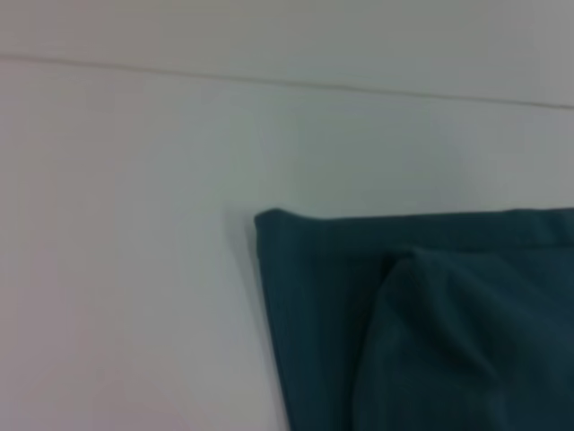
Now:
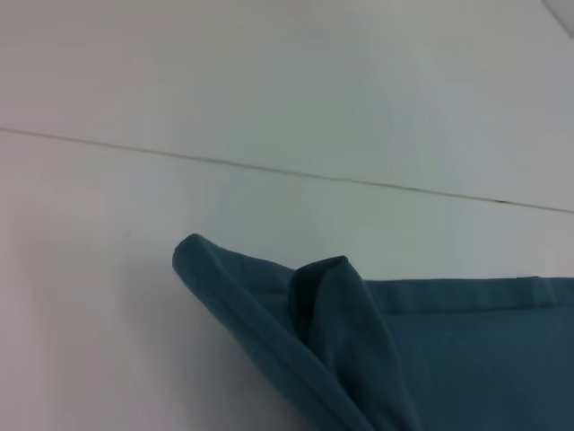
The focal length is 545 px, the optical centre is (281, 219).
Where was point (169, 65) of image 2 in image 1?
out of view
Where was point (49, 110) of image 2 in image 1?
[175, 40]
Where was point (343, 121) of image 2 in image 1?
[487, 32]
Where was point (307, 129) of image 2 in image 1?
[446, 43]
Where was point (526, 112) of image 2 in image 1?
out of view
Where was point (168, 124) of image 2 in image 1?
[294, 47]
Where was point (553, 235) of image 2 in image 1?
out of view
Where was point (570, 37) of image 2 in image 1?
out of view
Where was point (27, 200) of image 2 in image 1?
[162, 133]
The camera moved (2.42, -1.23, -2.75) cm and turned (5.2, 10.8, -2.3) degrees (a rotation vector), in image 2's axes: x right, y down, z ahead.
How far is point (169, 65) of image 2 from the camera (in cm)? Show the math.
In image 1: out of view, so can't triangulate
Depth: about 41.4 cm
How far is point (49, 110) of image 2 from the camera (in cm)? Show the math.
In image 1: (175, 40)
Lens distortion: small
Corrected for the turn = (175, 40) rotated by (-5.2, -10.8, 2.3) degrees = (74, 79)
Shift in y = 79 - 110 = -31 px
Pixels from centre = 79 - 219 = -140 px
Depth = (focal length * move down - pixels from centre * move ahead) / shift = (545 * (-1.23) - (-140) * (-2.75)) / (-31) = (-670.35 - 385) / (-31) = -1055.35 / (-31) = 34.0 cm
